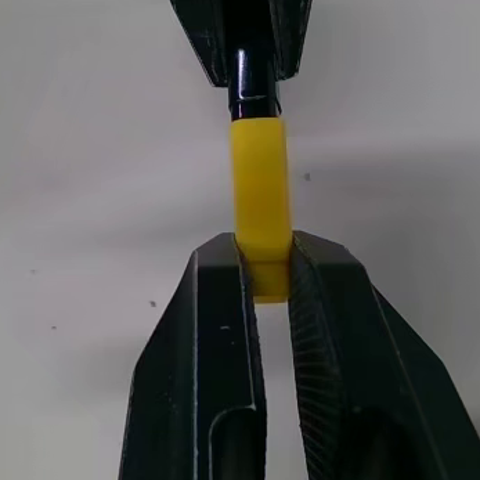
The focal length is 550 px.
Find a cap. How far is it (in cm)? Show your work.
Location: (256, 199)
Edge pixels: (257, 117), (267, 302)
Size in the image = √((267 - 257)² + (302 - 117)²) = 185 px
Actual size ≈ 3.2 cm
Distance from the camera = focal length · actual size / size in the image = 550 · 3.2 / 185 = 9.5 cm
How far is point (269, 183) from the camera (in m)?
0.094
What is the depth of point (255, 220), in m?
0.092
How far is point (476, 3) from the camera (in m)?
0.234
